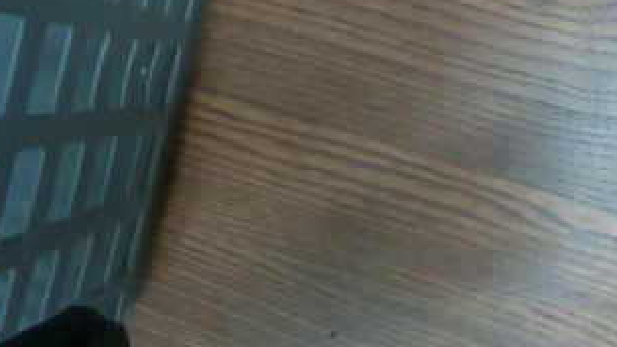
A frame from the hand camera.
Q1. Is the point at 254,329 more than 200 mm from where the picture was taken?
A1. Yes.

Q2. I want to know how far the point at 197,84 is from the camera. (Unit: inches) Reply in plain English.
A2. The distance from the camera to the point at 197,84 is 13.2 in.

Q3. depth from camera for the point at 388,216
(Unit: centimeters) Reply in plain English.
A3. The point at 388,216 lies at roughly 31.9 cm from the camera.

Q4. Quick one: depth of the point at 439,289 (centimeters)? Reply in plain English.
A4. From the lens, the point at 439,289 is about 31.7 cm away.

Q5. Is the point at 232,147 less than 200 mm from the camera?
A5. No.

